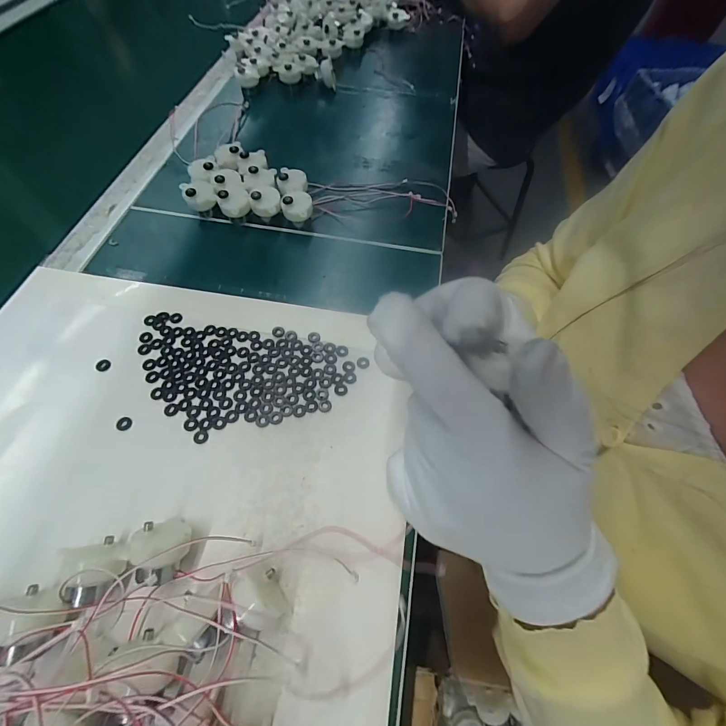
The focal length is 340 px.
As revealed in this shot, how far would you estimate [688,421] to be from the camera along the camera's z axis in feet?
0.574

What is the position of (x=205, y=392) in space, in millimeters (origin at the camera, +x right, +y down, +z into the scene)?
(-128, 24, 274)

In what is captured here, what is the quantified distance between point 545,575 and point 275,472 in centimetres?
17.6

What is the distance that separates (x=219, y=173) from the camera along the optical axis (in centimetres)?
36.1

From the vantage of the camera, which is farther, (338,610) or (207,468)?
(207,468)

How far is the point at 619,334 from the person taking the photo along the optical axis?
0.201 m

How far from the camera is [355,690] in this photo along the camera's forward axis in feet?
0.629

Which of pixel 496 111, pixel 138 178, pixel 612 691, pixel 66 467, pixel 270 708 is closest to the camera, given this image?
pixel 612 691

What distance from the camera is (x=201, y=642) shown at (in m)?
0.180

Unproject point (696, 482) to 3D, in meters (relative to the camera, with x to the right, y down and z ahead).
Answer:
(0.165, 0.059, 0.167)

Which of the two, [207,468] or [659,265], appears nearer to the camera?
[659,265]

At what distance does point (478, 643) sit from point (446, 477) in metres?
0.199

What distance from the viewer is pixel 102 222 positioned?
1.182 ft

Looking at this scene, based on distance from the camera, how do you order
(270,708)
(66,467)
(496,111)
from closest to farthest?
(270,708) < (66,467) < (496,111)

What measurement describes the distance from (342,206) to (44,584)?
402mm

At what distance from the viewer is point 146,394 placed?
272 mm

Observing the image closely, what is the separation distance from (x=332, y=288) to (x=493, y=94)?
82.7 cm

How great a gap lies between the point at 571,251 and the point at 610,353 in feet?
0.423

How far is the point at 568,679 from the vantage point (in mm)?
166

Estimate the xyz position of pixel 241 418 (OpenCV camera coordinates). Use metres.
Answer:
(-0.096, 0.044, 0.265)

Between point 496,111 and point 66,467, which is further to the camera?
point 496,111

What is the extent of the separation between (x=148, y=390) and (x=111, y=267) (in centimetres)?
14.9

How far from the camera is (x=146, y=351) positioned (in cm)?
29.0
